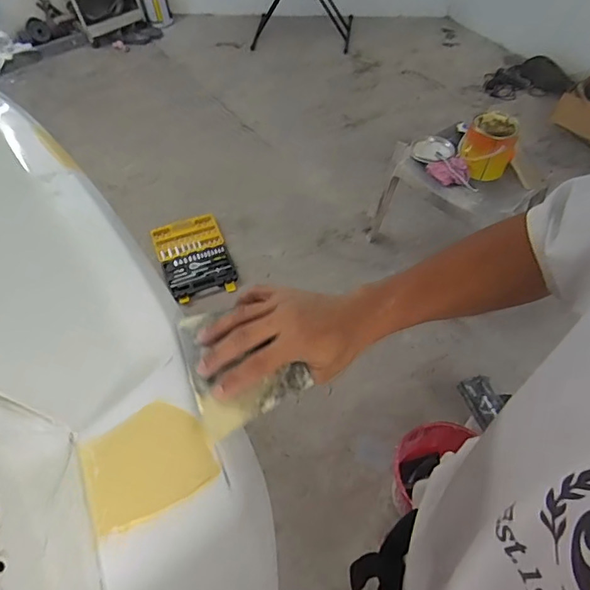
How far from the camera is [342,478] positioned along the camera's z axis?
151.6 cm

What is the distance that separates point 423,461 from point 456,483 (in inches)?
40.32

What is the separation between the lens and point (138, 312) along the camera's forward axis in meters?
0.504

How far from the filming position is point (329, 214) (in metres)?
2.253

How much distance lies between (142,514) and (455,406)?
1412 mm

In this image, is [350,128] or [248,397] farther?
[350,128]

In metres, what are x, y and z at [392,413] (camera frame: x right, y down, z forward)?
(0.323, 0.395, 1.617)

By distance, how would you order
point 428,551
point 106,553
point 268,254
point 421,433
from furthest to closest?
point 268,254 > point 421,433 > point 428,551 > point 106,553

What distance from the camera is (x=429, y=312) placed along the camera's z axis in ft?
1.594

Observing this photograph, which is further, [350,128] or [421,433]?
[350,128]

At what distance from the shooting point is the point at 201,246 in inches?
81.06

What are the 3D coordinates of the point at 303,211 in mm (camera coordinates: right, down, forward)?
(39, -389, 2251)

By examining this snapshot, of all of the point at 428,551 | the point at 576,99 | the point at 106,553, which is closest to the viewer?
the point at 106,553

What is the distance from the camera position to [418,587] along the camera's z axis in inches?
17.21

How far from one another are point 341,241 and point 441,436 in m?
0.992

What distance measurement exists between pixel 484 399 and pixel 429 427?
0.205 meters

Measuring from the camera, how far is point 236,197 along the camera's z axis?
226.2cm

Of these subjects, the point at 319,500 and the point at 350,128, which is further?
the point at 350,128

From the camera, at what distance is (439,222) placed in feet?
6.679

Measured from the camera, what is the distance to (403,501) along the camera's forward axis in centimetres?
128.0

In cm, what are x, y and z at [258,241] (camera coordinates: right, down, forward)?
(-16.2, -23.4, 213.5)

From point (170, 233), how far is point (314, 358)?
182.8 cm

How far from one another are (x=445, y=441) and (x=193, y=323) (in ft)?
3.561
